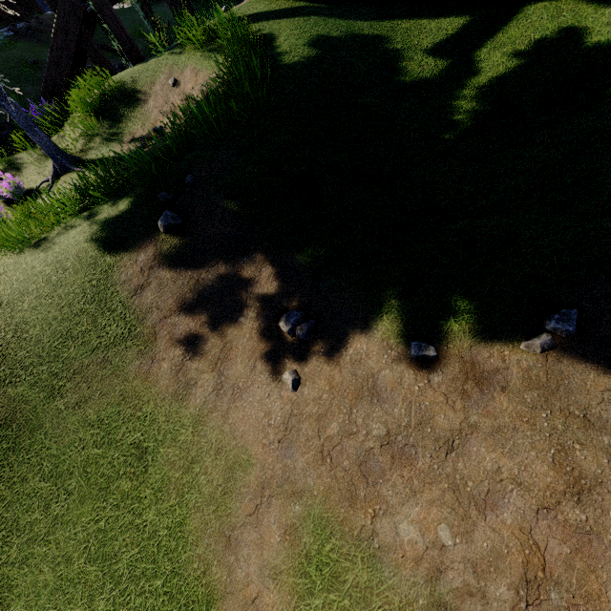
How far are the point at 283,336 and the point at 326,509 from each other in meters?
1.62

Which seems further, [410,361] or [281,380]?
[281,380]

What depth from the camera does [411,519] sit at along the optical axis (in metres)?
2.07

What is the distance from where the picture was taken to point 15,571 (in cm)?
298

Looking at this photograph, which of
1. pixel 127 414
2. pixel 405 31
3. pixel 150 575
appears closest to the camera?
pixel 150 575

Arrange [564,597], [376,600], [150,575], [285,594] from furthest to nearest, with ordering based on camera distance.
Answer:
[150,575]
[285,594]
[376,600]
[564,597]

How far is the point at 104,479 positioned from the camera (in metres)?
3.20

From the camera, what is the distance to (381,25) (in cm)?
540

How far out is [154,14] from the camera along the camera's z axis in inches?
450

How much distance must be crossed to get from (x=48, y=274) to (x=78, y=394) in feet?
6.29

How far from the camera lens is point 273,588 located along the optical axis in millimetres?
2244

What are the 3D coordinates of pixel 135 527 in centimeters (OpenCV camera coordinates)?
(-160, 209, 288)

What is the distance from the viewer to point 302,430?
8.83 ft

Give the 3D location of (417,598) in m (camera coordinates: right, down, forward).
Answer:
(0.69, 1.80, 1.88)

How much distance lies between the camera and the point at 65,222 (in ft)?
16.3

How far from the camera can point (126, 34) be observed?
25.1 ft

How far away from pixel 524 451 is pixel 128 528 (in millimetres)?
3437

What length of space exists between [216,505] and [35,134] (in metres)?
8.42

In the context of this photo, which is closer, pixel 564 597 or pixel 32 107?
pixel 564 597

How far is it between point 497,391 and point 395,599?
151cm

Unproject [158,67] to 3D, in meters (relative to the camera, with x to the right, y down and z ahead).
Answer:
(-3.44, -5.55, 7.12)

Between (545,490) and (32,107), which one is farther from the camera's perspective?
(32,107)

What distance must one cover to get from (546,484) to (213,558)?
99.6 inches
